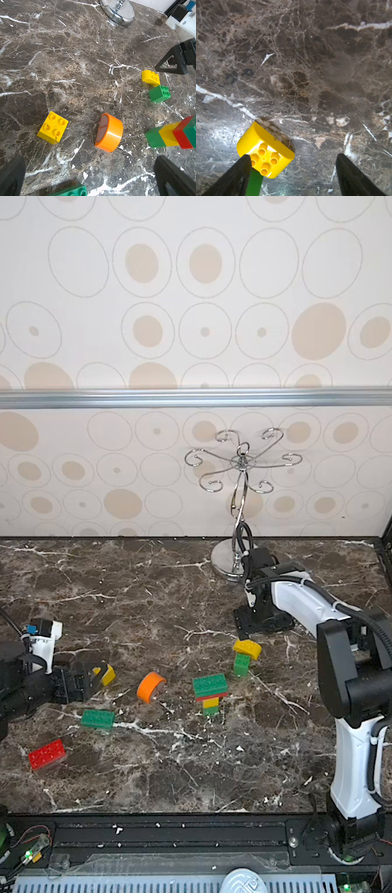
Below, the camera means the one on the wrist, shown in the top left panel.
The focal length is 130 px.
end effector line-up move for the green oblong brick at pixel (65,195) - 32 millimeters left; 114 millimeters down
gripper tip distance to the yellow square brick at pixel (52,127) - 105 millimeters
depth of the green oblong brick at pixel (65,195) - 179 millimeters
